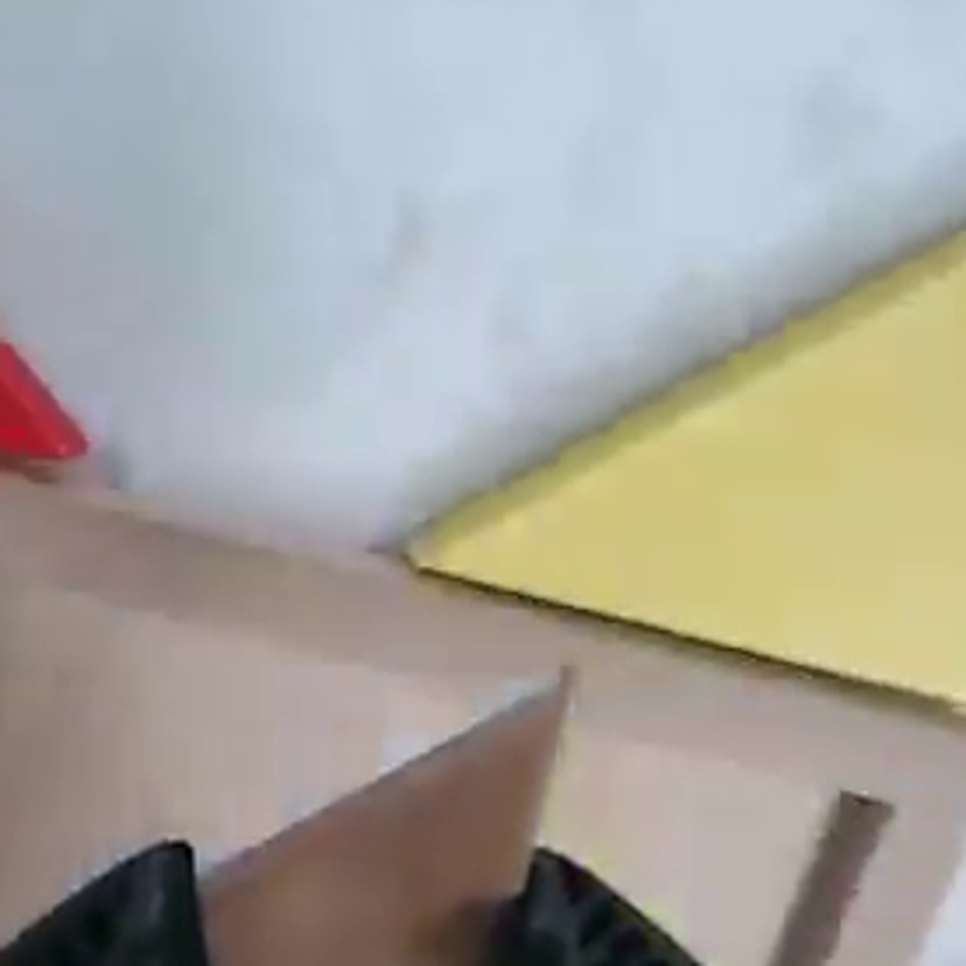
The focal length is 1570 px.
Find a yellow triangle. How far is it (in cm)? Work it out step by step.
Location: (883, 502)
Endpoints: (825, 671), (928, 253)
Size in the image = sqrt((928 - 825)^2 + (671 - 253)^2) = 431 px
True size ≈ 4.4 cm
Depth = focal length * true size / size in the image = 1570 * 4.4 / 431 = 16.0 cm
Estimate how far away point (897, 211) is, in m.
0.16
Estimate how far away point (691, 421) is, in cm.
16.1
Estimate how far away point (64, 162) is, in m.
0.16
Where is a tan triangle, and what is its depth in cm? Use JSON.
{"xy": [348, 925], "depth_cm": 13.1}
